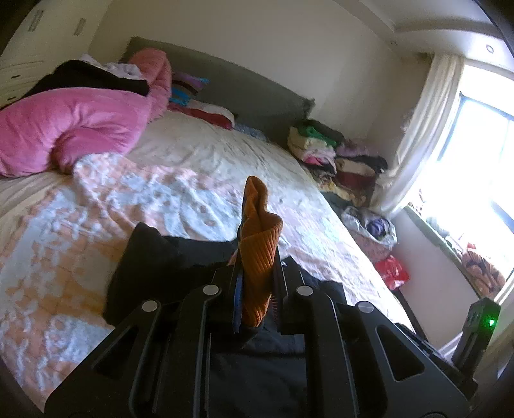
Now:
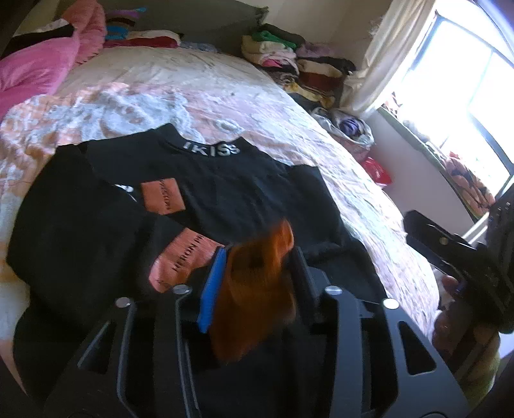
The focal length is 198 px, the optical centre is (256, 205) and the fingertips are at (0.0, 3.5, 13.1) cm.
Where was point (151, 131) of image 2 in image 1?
[228, 243]
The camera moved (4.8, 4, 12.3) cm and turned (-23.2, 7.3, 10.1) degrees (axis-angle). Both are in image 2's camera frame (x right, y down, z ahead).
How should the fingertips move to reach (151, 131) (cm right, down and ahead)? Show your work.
Same point in image 1: (228, 243)
Lens distortion: too large to triangulate
Estimated depth ≈ 23.8 cm
Right of the camera ≈ -14.9 cm
Down from the camera ≈ -10.5 cm
Offset = (right, down, depth) - fingertips = (-14.9, -10.5, 23.8) - (0.0, 3.5, 13.1) = (-14.9, -14.0, 10.7) cm
Between the fingers? no
